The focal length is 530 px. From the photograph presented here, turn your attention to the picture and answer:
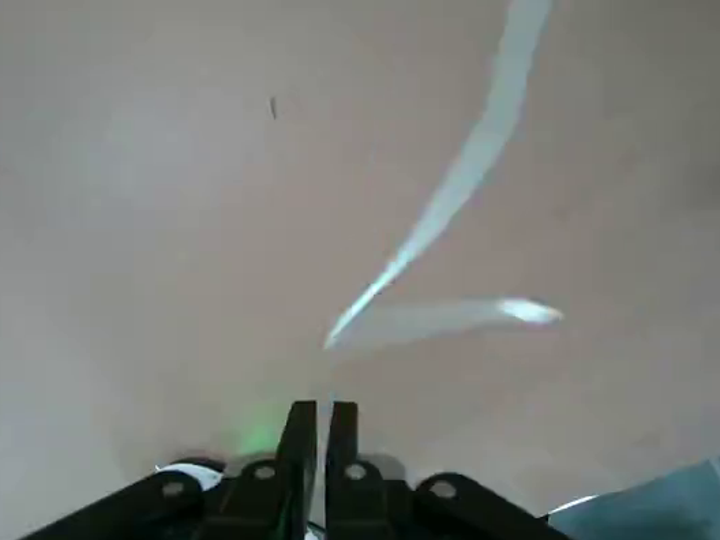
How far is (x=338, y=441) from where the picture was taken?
12.7cm

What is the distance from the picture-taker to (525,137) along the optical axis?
443 millimetres

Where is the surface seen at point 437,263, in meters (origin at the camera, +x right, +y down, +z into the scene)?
(0.072, -0.006, 0.499)

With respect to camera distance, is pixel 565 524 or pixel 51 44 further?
pixel 565 524

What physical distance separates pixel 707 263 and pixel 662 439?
0.186 meters

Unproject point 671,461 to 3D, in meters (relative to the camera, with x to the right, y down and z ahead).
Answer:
(0.311, 0.191, 0.531)

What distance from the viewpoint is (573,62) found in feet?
1.365

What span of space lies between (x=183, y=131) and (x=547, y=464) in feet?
1.639

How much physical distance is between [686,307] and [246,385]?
17.58 inches

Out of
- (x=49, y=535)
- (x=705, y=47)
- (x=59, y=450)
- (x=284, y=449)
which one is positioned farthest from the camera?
(x=59, y=450)

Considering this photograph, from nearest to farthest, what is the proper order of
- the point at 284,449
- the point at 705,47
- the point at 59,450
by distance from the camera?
1. the point at 284,449
2. the point at 705,47
3. the point at 59,450

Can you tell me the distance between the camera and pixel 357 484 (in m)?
0.106

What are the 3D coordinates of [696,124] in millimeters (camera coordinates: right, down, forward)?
(266, -115, 416)

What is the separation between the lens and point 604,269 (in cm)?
47.2

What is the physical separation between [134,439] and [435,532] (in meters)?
0.652

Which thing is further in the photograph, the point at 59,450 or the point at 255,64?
the point at 59,450

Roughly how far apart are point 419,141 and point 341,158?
0.236 feet

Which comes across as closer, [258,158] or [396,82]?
[396,82]

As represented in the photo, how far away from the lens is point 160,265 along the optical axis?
0.558m

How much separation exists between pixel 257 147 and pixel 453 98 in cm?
18.4

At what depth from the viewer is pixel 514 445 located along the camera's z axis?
55.7cm

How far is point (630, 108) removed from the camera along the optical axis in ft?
1.380

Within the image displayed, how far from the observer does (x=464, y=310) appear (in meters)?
0.512
